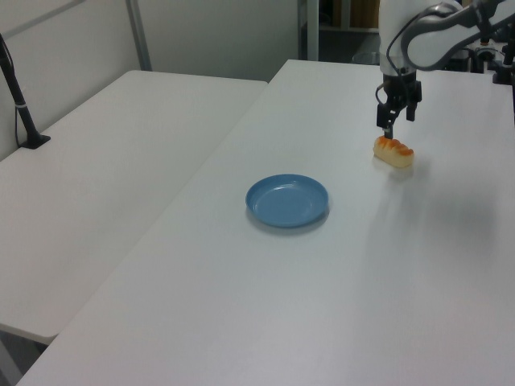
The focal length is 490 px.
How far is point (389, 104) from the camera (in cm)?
116.4
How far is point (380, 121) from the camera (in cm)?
118.5
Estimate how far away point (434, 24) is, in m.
0.935
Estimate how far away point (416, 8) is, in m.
1.017
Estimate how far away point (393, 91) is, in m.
1.147
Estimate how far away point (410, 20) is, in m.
1.030
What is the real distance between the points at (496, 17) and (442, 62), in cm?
12.2
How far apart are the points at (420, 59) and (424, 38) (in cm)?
4.1
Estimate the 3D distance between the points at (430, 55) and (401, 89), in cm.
18.8
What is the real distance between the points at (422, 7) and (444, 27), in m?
0.118
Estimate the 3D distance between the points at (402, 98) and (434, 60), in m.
0.225
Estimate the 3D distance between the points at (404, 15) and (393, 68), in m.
0.121
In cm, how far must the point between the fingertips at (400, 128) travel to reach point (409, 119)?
4.3
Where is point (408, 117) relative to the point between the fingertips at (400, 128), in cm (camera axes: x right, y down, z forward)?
2.6, -2.9, 1.8
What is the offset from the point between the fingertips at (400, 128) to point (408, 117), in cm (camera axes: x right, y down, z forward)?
2.6, -3.1, 1.7
